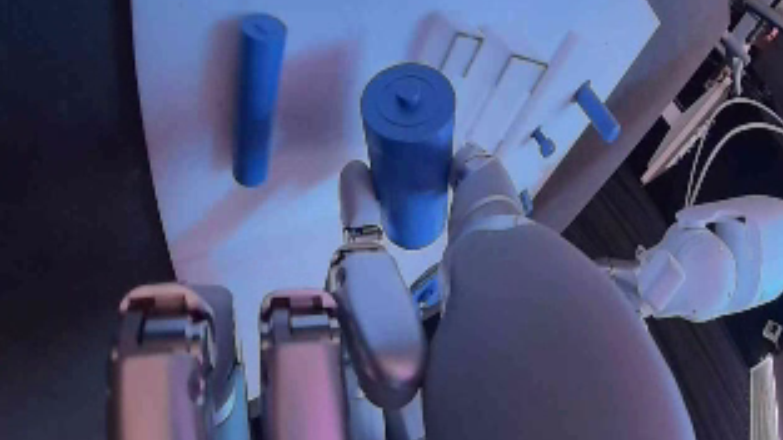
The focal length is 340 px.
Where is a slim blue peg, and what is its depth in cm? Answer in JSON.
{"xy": [258, 98], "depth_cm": 9.2}
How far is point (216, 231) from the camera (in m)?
0.13
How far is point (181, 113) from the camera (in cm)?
8.8
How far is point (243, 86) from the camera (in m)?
0.09
